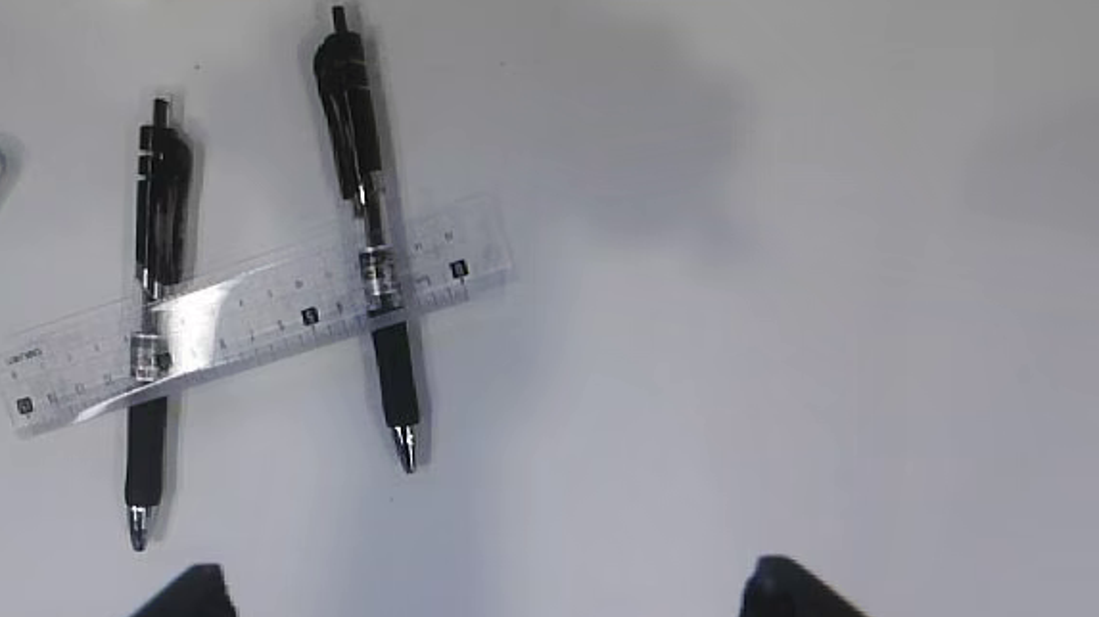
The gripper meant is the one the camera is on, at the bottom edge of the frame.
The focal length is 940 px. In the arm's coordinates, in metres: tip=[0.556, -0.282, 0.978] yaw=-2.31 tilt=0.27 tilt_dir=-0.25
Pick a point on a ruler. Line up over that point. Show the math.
Ruler: at (290, 301)
Going straight down, the gripper lands at: (542, 362)
Gap right in the image: about -0.080 m
Gap up in the image: about 0.020 m
Image right, in the arm's axes = (cos(yaw), sin(yaw)) = (cos(-2.31), sin(-2.31)) = (-0.674, -0.739)
Image up, in the arm's axes = (-sin(yaw), cos(yaw)) = (0.739, -0.674)
Move = gap right * image right + gap up * image up = -0.080 * (-0.674, -0.739) + 0.020 * (0.739, -0.674) = (0.069, 0.046) m
Target = tip + move = (0.556, -0.282) + (0.069, 0.046) = (0.625, -0.236) m
Length of the move = sqrt(0.069^2 + 0.046^2) = 0.083 m
Lined up to begin with (within 0.02 m)? 0.083 >= 0.02, so no
